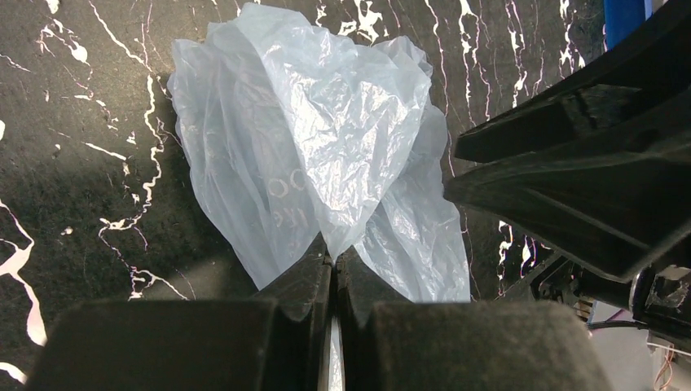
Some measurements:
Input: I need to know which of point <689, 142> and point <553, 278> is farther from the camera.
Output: point <553, 278>
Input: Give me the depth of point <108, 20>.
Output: approx. 16.1 cm
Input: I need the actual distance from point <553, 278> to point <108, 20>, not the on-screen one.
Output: approx. 46.5 cm
